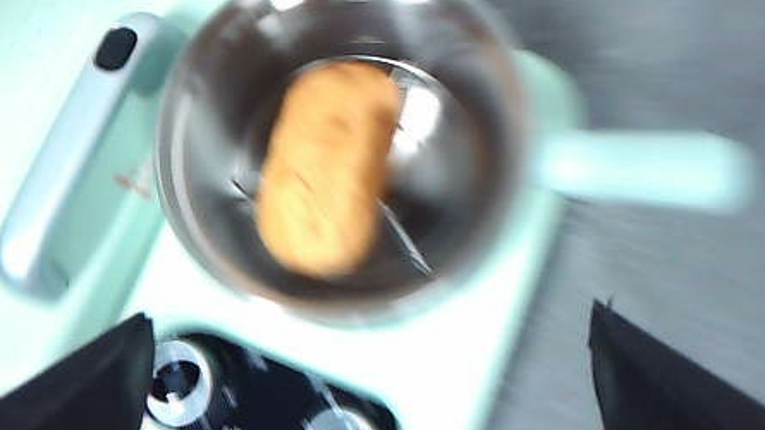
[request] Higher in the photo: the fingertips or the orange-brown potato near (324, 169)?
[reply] the orange-brown potato near (324, 169)
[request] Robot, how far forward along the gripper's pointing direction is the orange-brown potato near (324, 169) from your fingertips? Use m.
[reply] 0.179
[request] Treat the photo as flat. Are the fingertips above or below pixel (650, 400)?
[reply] above
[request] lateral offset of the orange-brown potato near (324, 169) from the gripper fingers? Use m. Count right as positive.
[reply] -0.019
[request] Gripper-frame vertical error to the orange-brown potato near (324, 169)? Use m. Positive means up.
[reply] -0.046
